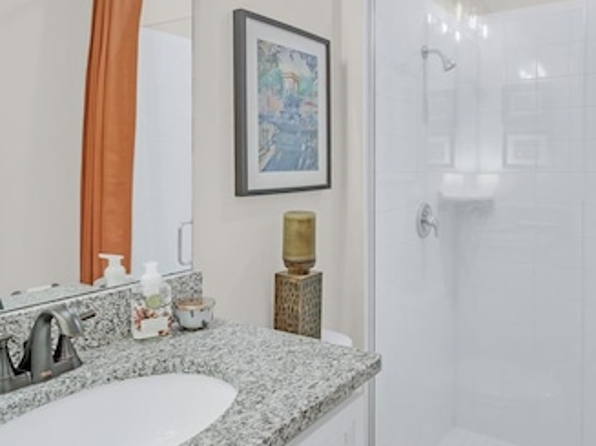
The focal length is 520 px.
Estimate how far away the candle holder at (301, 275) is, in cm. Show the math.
Edge pixels: (300, 210), (298, 335)
True size ≈ 34.6 cm
Size in the image = sqrt((300 - 298)^2 + (335 - 210)^2) = 125 px
Depth = focal length * true size / size in the image = 520 * 34.6 / 125 = 143.9 cm
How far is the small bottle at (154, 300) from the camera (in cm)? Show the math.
Edge pixels: (151, 261), (151, 338)
True size ≈ 16.8 cm
Size in the image = 338 - 261 = 77 px
Depth = focal length * true size / size in the image = 520 * 16.8 / 77 = 113.5 cm
